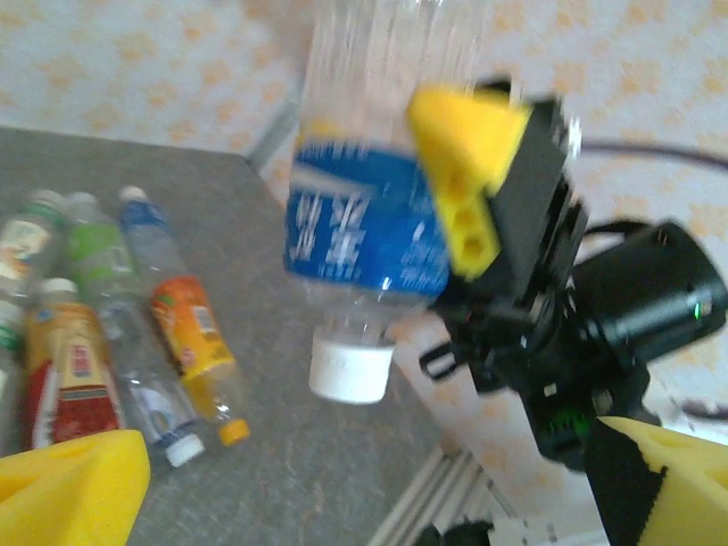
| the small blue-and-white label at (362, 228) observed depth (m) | 0.143 |
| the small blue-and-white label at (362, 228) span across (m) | 0.052 |
